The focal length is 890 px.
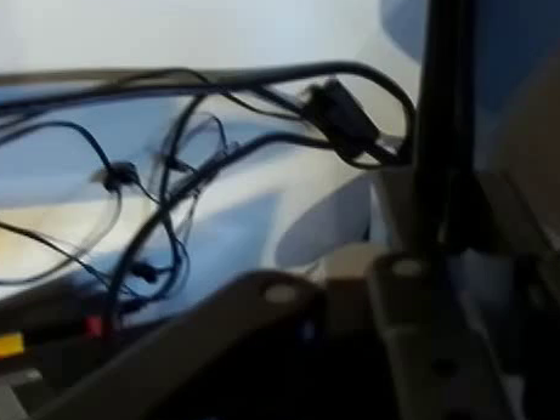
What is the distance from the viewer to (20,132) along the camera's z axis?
45.0 centimetres

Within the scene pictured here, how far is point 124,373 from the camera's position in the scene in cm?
10.5

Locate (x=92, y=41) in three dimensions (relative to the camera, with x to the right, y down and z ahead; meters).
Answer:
(-0.093, -0.084, 0.439)

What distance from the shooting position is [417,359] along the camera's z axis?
100 millimetres

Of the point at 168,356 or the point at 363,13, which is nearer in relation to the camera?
the point at 168,356

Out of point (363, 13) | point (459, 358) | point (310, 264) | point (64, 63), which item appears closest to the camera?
point (459, 358)

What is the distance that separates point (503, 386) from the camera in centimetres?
9.7

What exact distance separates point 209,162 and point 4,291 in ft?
0.48

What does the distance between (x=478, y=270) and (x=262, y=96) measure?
0.41m

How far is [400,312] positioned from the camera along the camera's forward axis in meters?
0.11

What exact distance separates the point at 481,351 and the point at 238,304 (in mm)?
33

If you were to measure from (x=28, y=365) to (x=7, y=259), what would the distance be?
5.40 inches

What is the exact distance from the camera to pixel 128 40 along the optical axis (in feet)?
1.49

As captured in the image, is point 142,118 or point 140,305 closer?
point 142,118

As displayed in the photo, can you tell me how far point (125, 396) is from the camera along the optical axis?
0.333 feet

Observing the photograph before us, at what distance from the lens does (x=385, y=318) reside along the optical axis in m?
0.11

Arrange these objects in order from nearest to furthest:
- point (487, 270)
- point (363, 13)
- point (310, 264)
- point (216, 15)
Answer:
point (487, 270)
point (216, 15)
point (363, 13)
point (310, 264)

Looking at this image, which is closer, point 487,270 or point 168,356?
point 168,356

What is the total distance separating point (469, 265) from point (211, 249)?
19.00 inches

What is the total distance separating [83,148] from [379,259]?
0.38 metres

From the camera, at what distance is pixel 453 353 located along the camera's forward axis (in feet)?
0.33

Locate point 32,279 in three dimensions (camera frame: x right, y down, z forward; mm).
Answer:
(-146, 41, 530)

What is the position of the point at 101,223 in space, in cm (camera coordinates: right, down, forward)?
(-10.7, 0.8, 53.8)
